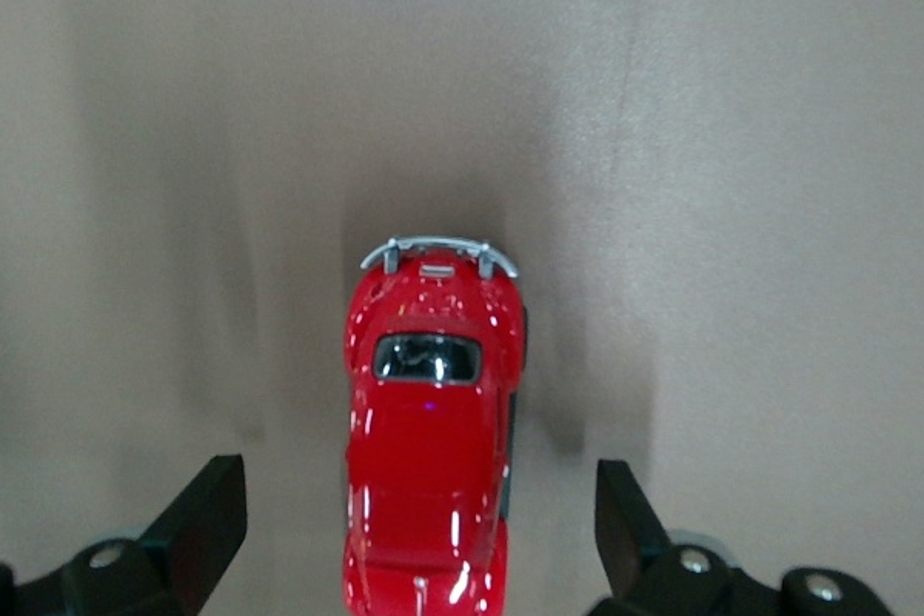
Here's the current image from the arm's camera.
distance left right from fingers to the toy at x=436, y=325? Use a full sentence.

The side-to-side move that centers the gripper on the toy at x=436, y=325 is 0.4 centimeters to the right.

Should the arm shift up or down, in the image from its camera, to be aimed at the toy at x=436, y=325? Use a full sentence.

In my own camera frame, to point at the toy at x=436, y=325 I have to go up.

What's the camera depth reading for the toy at x=436, y=325? Use a full sentence.

The estimated depth of the toy at x=436, y=325 from the camera is 13.0 centimeters.

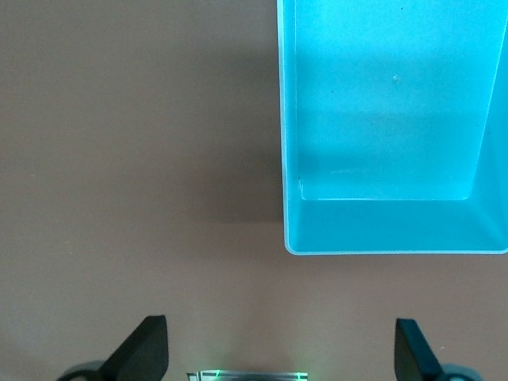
distance left right from fingers to the blue box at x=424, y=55? Use a full sentence.

The side-to-side move that centers the gripper on the blue box is 13.4 centimeters to the right.

Should the arm shift up or down, in the image from its camera, to be aimed at the blue box? Use a full sentence.

In my own camera frame, to point at the blue box I have to go up.

What's the camera depth reading for the blue box? Use a full sentence.

The estimated depth of the blue box from the camera is 40.8 centimeters.

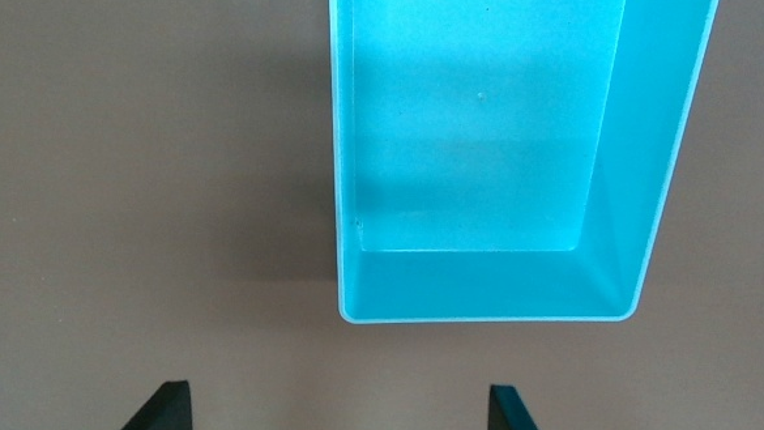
distance left right from fingers to the blue box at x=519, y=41? Use a full sentence.

The side-to-side move that centers the gripper on the blue box is 12.8 centimeters to the right.

Should the arm shift up or down, in the image from its camera, to be aimed at the blue box? Use a full sentence.

In my own camera frame, to point at the blue box I have to go up.

What's the camera depth reading for the blue box? Use a full sentence.

The estimated depth of the blue box from the camera is 41.1 centimeters.

